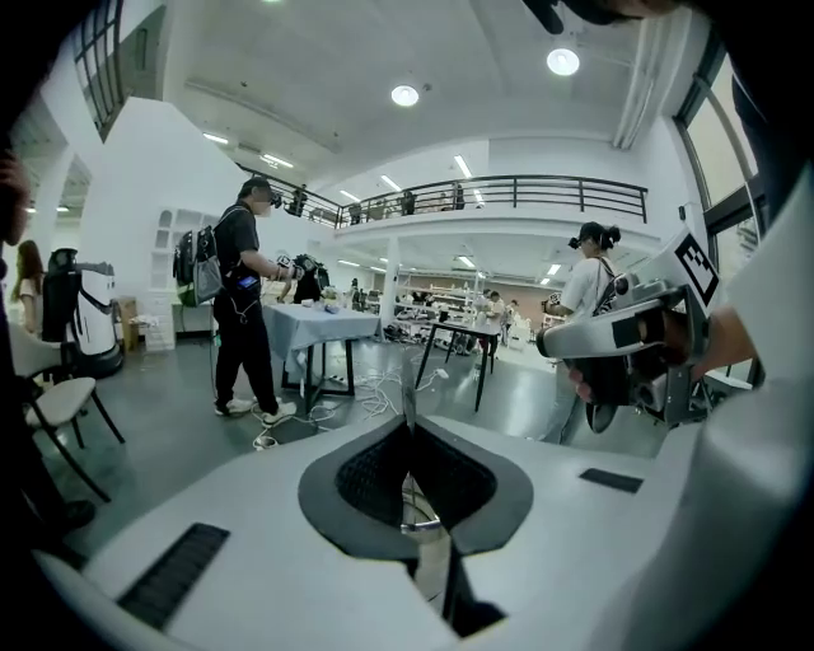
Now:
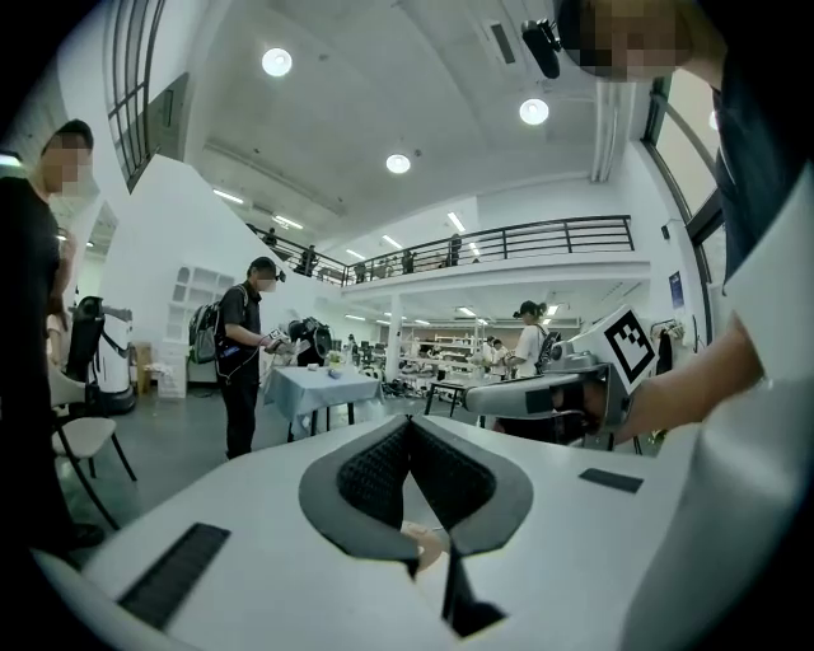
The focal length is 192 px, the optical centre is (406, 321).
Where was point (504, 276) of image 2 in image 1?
[511, 225]
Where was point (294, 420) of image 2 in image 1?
[288, 355]
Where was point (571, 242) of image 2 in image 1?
[584, 201]
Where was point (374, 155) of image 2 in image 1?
[378, 86]
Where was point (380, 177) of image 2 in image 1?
[383, 110]
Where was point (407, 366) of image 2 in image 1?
[403, 313]
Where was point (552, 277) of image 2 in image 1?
[561, 233]
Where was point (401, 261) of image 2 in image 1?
[400, 202]
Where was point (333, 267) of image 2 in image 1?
[327, 208]
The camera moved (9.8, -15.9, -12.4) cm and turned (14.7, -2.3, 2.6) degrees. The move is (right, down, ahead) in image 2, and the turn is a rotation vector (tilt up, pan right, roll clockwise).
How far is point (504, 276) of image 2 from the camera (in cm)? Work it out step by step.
In image 1: (511, 225)
Lens distortion: too large to triangulate
Depth ≈ 388.2 cm
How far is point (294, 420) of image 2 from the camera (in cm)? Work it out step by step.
In image 1: (288, 355)
Lens distortion: too large to triangulate
Depth ≈ 112.8 cm
